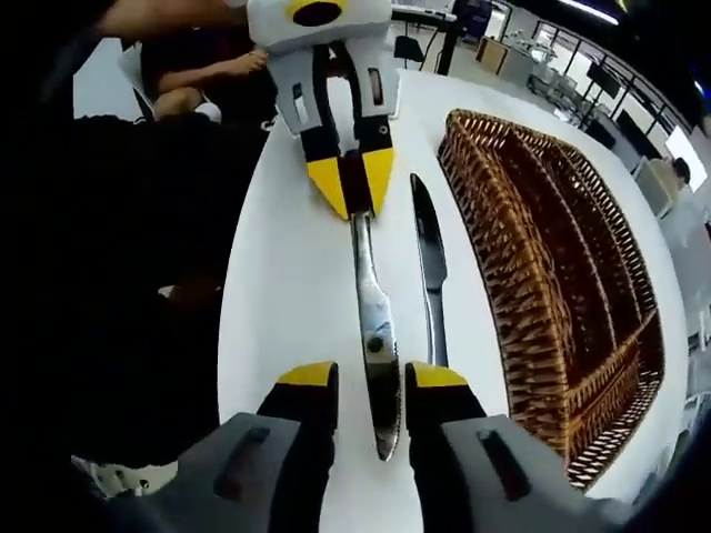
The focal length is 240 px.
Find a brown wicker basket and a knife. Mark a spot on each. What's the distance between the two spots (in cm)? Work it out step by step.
Brown wicker basket: pixel (563, 211), depth: about 14.9 cm
Knife: pixel (373, 304), depth: about 14.6 cm
Gap in the image plane: about 18.2 cm
Depth gap = 14.9 - 14.6 = 0.3 cm
Distance = sqrt(gap in the image plane^2 + depth gap^2) = sqrt(18.2^2 + 0.3^2) = 18.2 cm
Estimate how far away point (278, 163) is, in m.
0.204
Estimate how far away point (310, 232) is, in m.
0.169
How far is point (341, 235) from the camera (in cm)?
17.0
